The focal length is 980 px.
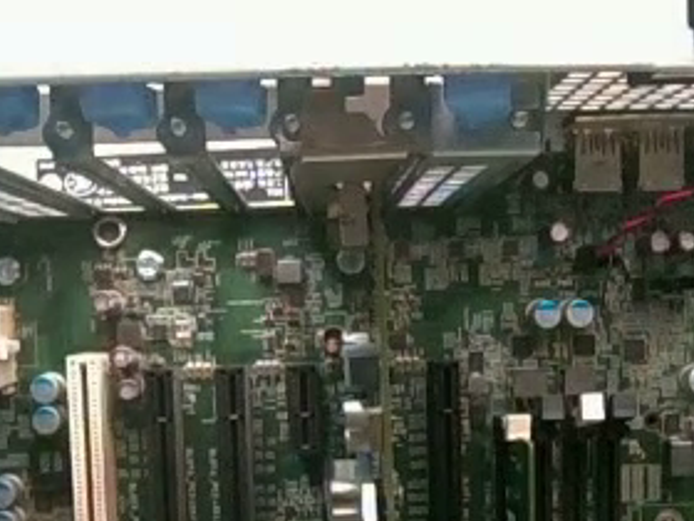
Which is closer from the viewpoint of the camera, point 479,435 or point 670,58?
point 670,58

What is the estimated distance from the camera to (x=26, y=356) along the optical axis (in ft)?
0.930

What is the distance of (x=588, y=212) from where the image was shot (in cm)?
28.8

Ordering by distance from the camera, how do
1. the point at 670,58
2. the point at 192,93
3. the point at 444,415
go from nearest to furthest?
the point at 670,58, the point at 192,93, the point at 444,415

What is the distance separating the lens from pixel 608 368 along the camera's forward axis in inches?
11.30

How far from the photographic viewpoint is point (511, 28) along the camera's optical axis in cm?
13.9

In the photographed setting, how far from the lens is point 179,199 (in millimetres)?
264

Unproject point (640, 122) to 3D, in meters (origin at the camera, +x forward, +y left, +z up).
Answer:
(0.264, -0.078, 0.036)

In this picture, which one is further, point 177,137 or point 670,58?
point 177,137

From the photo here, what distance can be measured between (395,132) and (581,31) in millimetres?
48

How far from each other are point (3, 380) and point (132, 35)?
16.2 cm

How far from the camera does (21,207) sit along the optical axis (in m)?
0.248

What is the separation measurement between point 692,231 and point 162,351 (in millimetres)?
159

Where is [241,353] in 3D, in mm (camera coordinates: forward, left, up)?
(286, 31, -28)

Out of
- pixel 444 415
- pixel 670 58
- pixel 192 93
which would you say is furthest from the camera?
pixel 444 415

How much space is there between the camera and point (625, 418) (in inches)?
10.60

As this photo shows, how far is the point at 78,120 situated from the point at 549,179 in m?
0.151

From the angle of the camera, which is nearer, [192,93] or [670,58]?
[670,58]

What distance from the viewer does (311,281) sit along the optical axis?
28.7 centimetres

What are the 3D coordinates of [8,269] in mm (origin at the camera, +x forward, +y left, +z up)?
(284, 98, -3)

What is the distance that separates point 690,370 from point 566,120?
84 millimetres

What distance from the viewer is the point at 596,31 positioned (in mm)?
140

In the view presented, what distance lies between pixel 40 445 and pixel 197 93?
154mm
